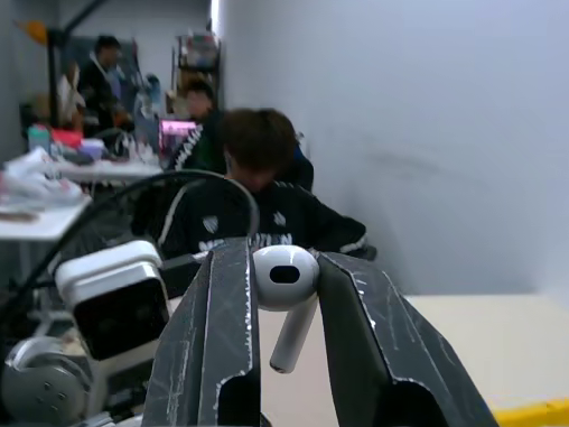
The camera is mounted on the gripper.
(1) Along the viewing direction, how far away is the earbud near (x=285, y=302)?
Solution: 0.097 m.
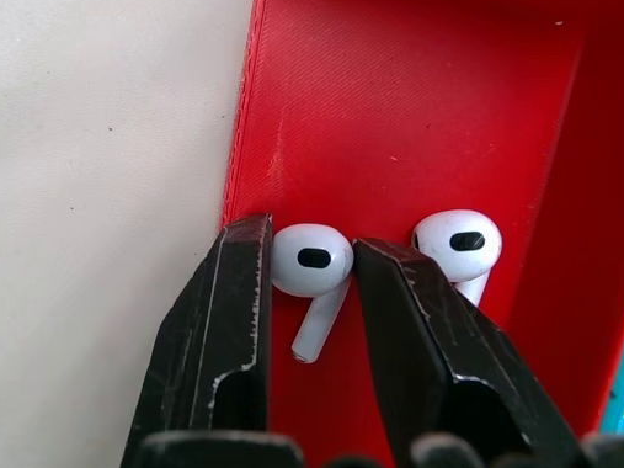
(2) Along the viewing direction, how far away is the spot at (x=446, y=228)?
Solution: 0.097 m.
